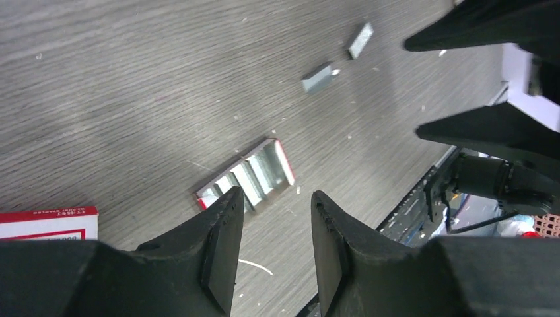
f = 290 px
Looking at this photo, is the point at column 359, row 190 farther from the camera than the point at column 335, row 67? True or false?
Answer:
true
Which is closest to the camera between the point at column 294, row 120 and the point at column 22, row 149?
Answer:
the point at column 22, row 149
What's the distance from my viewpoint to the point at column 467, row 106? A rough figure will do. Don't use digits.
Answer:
nineteen inches
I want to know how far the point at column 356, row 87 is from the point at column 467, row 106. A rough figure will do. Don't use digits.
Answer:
thirteen inches
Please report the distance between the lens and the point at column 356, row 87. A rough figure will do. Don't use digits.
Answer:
eleven inches
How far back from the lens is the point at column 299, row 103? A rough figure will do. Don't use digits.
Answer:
nine inches
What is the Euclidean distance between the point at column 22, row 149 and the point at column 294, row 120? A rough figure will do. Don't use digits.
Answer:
six inches
